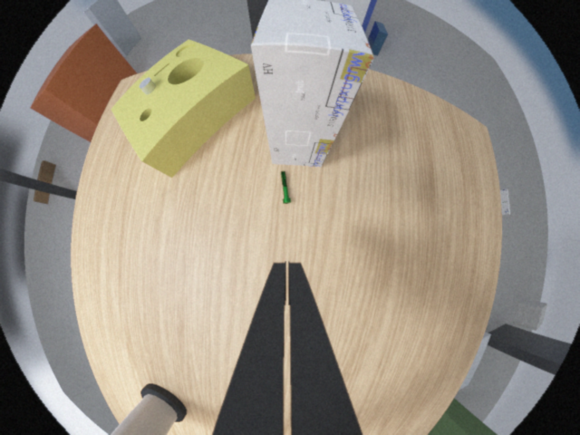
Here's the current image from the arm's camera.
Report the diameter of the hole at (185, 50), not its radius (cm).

3.1

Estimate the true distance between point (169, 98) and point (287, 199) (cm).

18.2

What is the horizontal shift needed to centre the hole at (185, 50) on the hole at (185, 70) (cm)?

5.6

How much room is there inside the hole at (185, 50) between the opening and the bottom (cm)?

0.5

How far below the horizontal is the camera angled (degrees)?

84

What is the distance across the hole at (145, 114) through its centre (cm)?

1.9

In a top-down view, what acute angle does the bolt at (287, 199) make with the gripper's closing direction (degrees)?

82

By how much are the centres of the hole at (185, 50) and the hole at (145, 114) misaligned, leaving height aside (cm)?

11.7

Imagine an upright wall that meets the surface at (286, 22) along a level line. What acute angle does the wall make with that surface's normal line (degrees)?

0

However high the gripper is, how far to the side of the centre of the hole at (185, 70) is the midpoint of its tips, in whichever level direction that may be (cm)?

24.9

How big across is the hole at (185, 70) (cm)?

5.0

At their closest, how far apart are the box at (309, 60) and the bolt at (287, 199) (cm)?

1.0

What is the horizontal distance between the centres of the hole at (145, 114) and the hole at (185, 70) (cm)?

7.3

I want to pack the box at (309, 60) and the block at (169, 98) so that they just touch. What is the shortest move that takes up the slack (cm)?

4.4

